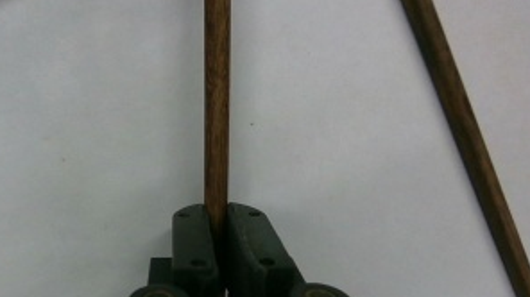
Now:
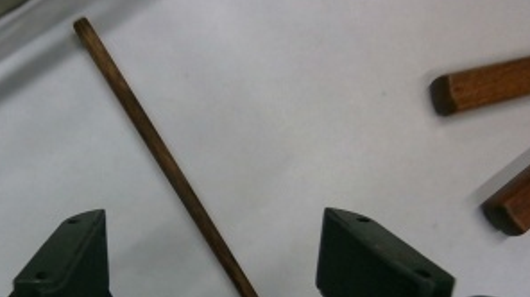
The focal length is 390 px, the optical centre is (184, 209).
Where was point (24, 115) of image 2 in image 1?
out of view
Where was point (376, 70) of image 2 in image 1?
out of view
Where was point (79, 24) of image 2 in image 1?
out of view
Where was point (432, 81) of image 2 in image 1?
out of view
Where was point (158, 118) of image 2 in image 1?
out of view
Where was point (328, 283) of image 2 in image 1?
on the gripper
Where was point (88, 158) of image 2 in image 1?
out of view
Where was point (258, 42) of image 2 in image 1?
out of view
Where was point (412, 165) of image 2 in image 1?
out of view
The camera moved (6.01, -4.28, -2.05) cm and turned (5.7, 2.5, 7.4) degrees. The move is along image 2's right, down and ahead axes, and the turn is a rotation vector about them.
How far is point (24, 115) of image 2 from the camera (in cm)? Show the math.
Match in image 1: out of view, so can't triangulate
Depth ~ 14.3 cm
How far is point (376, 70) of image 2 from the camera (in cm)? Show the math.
Match in image 1: out of view, so can't triangulate
Depth ~ 15.5 cm
